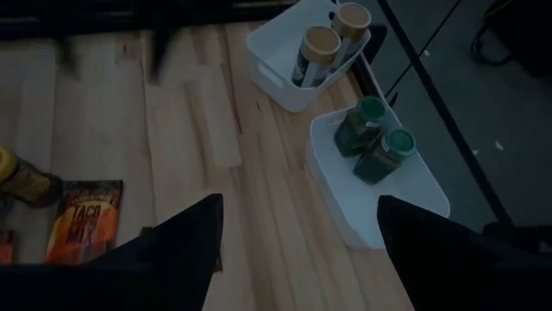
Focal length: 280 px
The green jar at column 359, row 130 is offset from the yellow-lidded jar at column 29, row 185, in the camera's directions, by 41.4 centimetres right, 7.2 centimetres up and 6.2 centimetres forward.
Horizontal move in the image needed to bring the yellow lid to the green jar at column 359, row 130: right.
